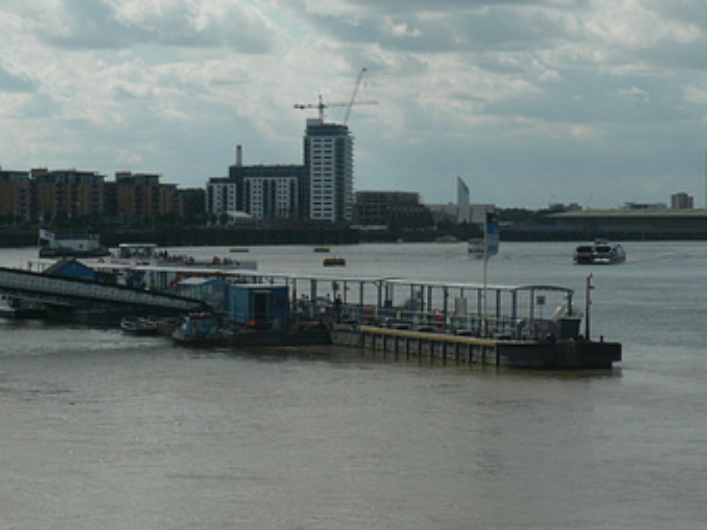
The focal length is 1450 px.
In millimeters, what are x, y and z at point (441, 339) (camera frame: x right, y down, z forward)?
(4266, 3599, 70743)

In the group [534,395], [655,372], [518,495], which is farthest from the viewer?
[655,372]

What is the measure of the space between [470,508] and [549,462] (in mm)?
7183

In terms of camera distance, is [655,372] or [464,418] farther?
[655,372]

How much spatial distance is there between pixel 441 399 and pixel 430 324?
19.3 m

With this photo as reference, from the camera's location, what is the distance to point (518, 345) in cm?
6643

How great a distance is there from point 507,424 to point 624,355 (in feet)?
90.6

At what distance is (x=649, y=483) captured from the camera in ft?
127

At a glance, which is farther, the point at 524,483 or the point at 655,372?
the point at 655,372

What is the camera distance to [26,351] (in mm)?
77725

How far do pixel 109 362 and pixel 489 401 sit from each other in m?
23.8

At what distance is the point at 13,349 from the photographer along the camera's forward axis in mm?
78992

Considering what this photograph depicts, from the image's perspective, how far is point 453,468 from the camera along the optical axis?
40.8m

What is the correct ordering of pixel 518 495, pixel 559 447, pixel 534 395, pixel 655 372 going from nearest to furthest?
pixel 518 495
pixel 559 447
pixel 534 395
pixel 655 372

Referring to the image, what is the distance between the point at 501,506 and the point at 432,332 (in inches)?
1491

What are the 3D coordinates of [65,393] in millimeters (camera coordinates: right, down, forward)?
(-11449, 5099, 58215)

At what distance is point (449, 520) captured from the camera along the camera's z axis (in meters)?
33.9

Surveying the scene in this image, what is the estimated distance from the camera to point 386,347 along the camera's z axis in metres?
76.1

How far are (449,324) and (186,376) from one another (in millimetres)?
15885

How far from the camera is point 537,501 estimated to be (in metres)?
36.2

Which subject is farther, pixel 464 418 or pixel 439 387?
pixel 439 387

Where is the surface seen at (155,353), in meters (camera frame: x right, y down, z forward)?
(-10.41, 4.66, 76.79)

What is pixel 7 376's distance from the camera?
64.1m
